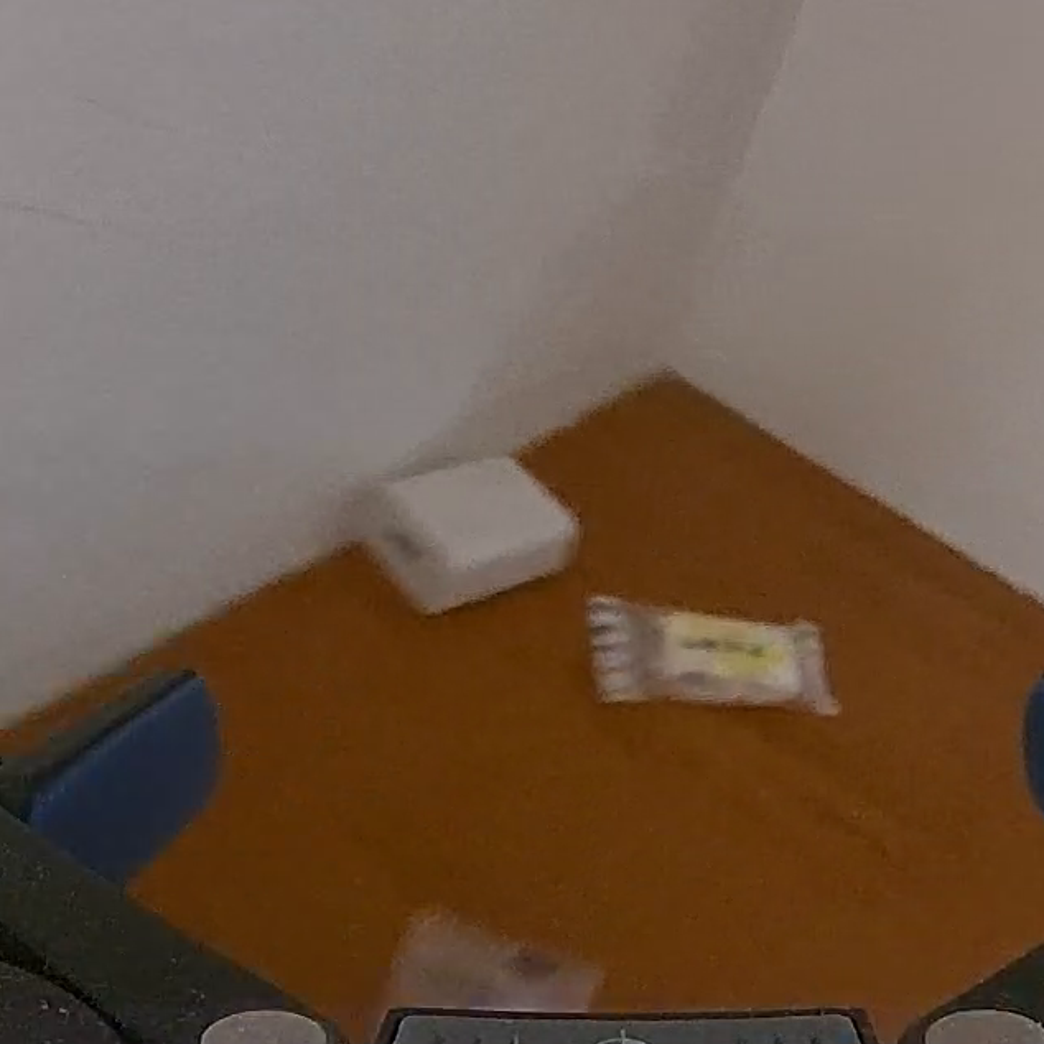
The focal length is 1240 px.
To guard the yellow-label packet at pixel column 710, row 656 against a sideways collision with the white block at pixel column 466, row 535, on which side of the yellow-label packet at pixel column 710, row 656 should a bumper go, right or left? left
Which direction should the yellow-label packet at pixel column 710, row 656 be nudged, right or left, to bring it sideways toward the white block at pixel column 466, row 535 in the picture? left
